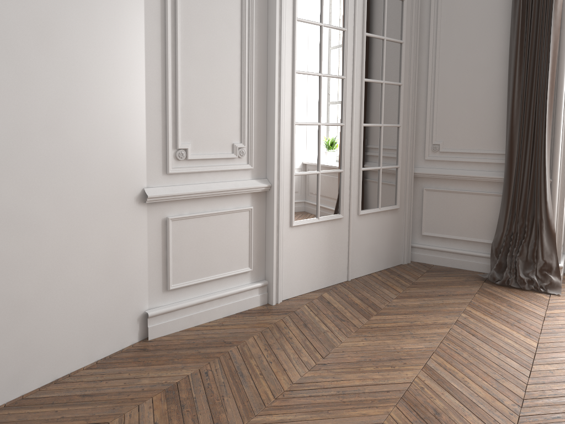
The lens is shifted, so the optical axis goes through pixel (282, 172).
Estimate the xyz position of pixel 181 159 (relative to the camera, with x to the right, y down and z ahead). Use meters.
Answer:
(-0.56, -0.07, 2.69)

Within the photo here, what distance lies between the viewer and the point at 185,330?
9.01 feet

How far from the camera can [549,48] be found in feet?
11.6

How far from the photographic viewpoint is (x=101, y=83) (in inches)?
90.7

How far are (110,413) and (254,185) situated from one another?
1.47 metres

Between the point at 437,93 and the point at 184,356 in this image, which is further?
the point at 437,93

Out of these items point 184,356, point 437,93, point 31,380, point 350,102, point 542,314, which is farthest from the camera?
point 437,93

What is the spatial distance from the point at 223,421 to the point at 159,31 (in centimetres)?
188

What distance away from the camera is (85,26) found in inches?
87.2

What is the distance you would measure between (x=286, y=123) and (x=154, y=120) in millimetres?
899

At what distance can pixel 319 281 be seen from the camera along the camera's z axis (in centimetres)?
347

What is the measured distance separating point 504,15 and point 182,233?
293cm

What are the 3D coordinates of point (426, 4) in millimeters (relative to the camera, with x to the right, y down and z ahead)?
(1196, -1399, 4059)

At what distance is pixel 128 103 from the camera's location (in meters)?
2.45

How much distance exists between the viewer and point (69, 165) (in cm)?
219

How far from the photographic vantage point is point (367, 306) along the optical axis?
124 inches

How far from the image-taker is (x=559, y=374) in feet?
7.57

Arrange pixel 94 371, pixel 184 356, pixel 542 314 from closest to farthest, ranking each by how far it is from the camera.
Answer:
pixel 94 371
pixel 184 356
pixel 542 314

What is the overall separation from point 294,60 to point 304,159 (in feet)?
2.15

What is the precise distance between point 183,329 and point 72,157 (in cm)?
117

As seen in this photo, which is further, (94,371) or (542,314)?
(542,314)

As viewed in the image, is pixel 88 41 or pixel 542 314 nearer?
pixel 88 41

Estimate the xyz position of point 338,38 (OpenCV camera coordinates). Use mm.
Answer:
(392, -933, 3410)
